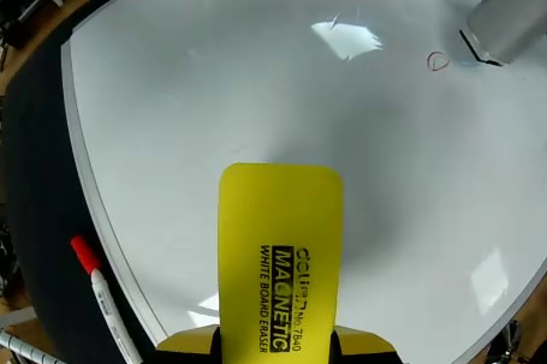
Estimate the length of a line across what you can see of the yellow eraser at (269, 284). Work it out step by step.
Real size ~ 4.5 cm
Edges: (219, 284), (337, 284)
Size in the image = 337 - 219 = 118 px
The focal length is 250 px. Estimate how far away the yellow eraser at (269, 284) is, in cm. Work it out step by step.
Distance = focal length * real size / size in the image = 250 * 4.5 / 118 = 9.5 cm
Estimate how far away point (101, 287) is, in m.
0.175
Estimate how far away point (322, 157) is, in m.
0.177
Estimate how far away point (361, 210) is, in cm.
17.5
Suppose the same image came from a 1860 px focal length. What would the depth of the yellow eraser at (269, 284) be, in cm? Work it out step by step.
Distance = focal length * real size / size in the image = 1860 * 4.5 / 118 = 70.9 cm
